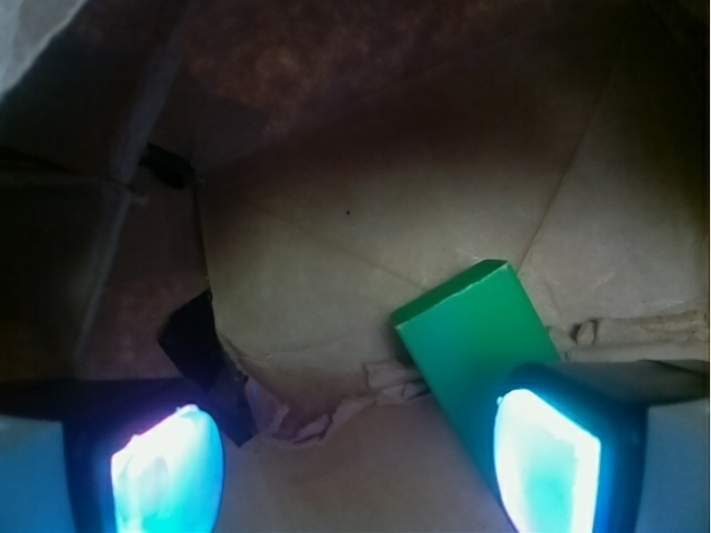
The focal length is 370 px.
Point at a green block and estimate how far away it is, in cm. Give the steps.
Pixel: (473, 334)
Edge pixels: (440, 405), (550, 340)
Apparent size = sqrt((550 - 440)^2 + (405 - 340)^2) = 128 px
True size ≈ 2.9 cm
Distance = focal length * true size / apparent size = 370 * 2.9 / 128 = 8.4 cm
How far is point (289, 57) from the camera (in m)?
0.105
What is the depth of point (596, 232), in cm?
9.6
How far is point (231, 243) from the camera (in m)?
0.120
